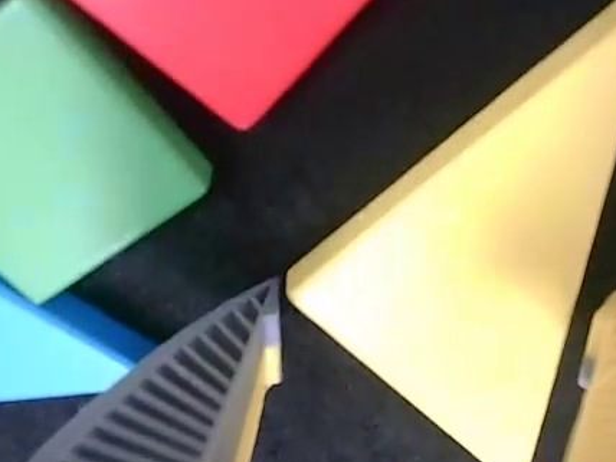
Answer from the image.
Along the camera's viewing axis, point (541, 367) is 128 mm out.
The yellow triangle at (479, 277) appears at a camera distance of 117 mm.
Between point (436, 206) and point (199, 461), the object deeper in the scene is point (436, 206).
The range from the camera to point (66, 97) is 91 mm.
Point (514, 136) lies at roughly 104 mm from the camera.
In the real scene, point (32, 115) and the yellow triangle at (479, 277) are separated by 78 mm, point to point.
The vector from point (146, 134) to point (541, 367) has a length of 86 mm.
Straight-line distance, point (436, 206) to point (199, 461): 54 mm.
